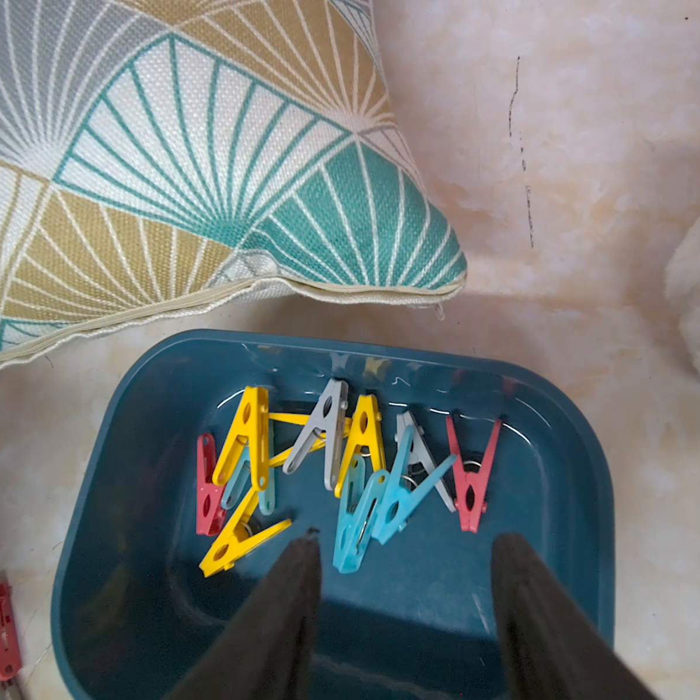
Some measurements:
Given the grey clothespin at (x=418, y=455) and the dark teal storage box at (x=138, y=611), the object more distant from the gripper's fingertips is the dark teal storage box.
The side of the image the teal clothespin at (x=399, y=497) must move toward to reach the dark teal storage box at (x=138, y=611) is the left.
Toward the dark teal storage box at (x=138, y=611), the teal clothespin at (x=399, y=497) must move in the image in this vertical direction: down.
